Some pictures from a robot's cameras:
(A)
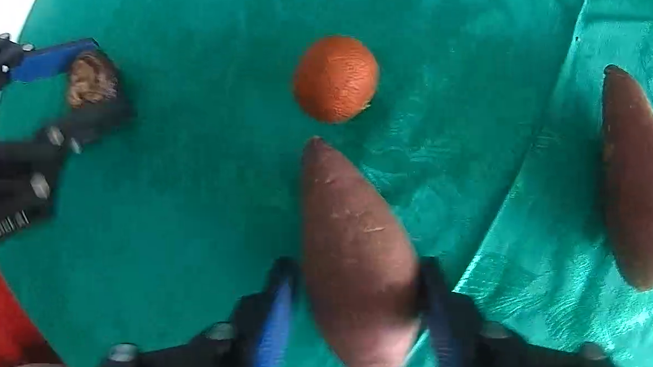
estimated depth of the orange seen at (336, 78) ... 0.103 metres
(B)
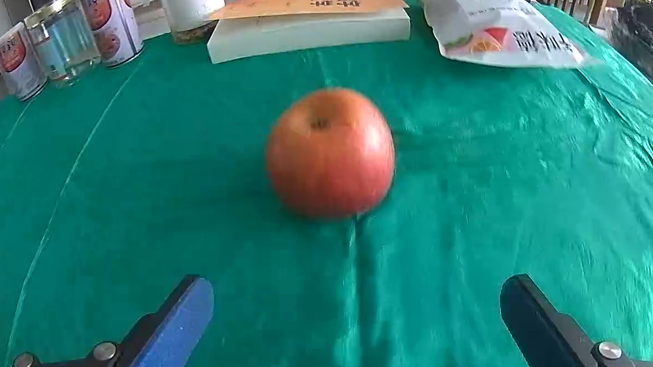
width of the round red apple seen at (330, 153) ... 0.063 metres
